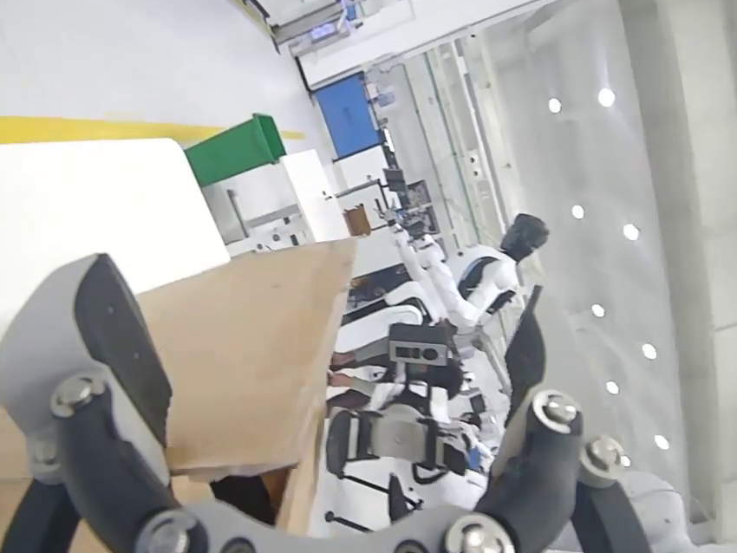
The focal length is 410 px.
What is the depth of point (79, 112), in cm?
148.1
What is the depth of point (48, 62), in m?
1.393
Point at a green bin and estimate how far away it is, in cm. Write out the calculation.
Location: (248, 145)
Edge pixels: (226, 129), (244, 171)
Span in the image = sqrt((244 - 226)^2 + (171 - 129)^2) = 46 px
Real span ≈ 22.1 cm
Depth = focal length * real span / span in the image = 410 * 22.1 / 46 = 197.0 cm
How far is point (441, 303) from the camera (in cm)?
184.4
